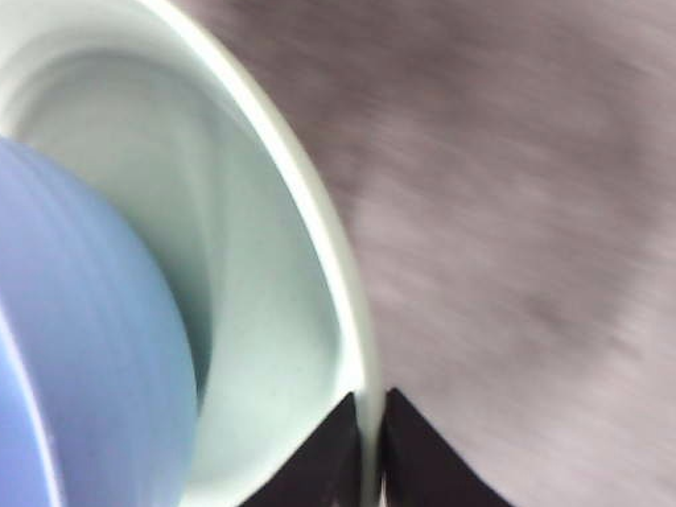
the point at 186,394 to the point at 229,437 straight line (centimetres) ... 2.2
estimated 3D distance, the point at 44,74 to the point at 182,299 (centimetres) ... 7.6
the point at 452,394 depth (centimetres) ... 20.5
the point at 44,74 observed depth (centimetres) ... 17.8
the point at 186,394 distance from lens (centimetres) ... 15.2
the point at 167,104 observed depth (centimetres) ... 16.3
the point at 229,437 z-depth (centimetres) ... 16.5
